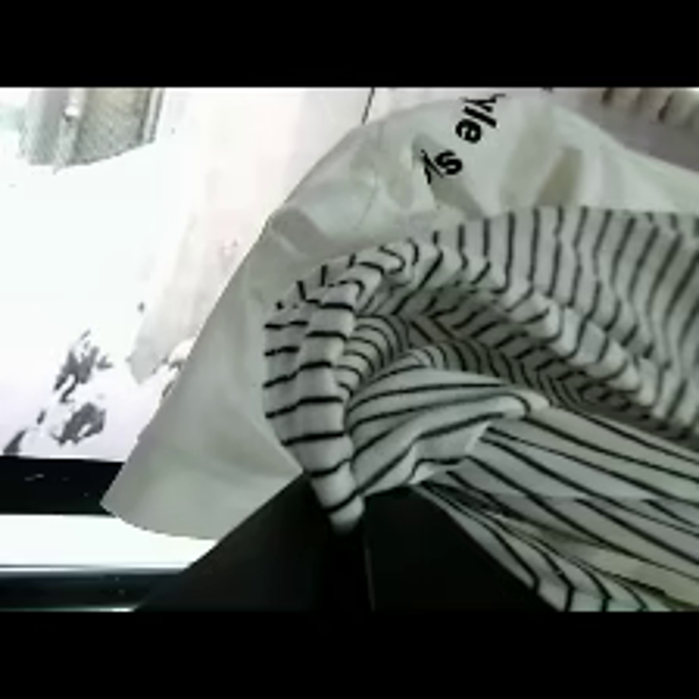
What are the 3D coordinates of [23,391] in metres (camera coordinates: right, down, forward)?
(-0.101, 0.010, 0.251)

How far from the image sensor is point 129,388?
0.868ft

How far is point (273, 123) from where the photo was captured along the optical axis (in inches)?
9.81

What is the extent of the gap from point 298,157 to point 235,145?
2.3 cm

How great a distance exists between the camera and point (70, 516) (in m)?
0.275

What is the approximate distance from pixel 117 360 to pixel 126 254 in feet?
0.123

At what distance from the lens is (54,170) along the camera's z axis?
23.2 centimetres

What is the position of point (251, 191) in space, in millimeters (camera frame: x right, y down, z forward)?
(-26, -58, 256)

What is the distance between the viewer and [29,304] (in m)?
0.243

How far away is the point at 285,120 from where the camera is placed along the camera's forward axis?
0.250 meters

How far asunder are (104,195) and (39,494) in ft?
0.359

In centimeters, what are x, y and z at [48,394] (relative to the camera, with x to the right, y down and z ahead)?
(-9.4, 1.1, 25.5)

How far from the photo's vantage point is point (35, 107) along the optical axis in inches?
8.84

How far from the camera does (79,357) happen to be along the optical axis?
0.837ft

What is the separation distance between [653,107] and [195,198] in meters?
0.195

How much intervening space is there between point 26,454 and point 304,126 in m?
0.148

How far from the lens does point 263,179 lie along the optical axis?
0.256 metres

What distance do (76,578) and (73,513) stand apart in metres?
0.028
